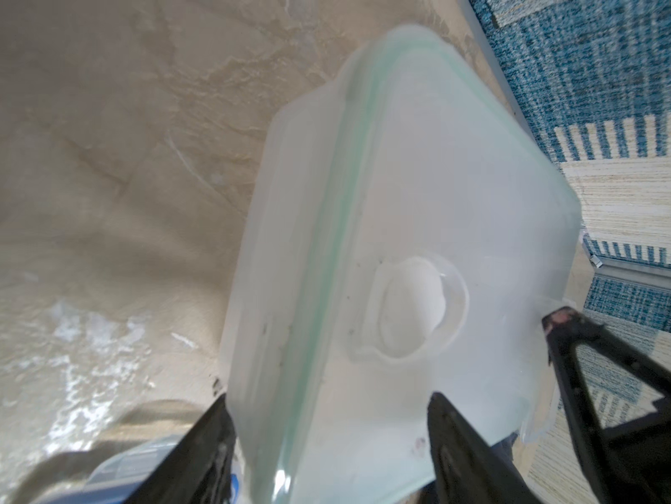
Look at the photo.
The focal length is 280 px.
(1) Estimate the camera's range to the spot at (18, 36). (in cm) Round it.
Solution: 8
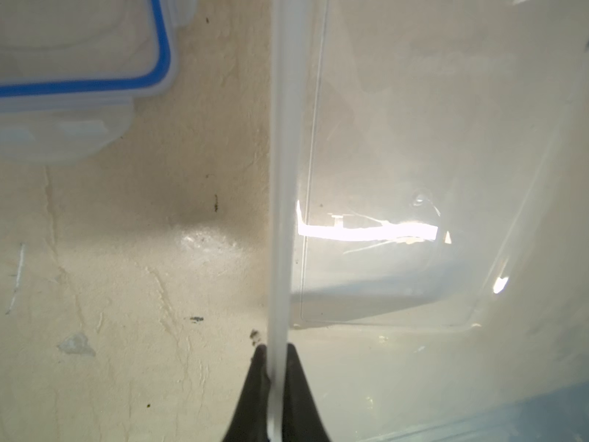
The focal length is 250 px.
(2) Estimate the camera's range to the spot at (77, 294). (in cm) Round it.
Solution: 11
